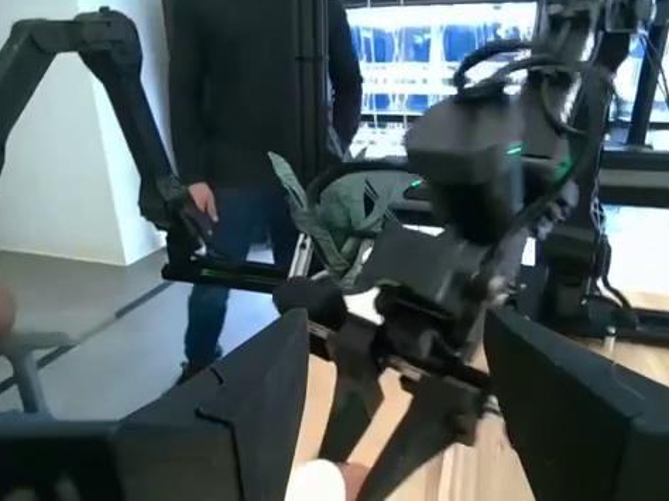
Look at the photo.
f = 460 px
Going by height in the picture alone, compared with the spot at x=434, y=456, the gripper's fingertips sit higher.
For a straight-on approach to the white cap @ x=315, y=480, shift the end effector 3.0 cm to the left and 10.1 cm down.
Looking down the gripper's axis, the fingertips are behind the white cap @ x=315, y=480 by 4.7 cm.
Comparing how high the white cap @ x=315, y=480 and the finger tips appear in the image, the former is lower.
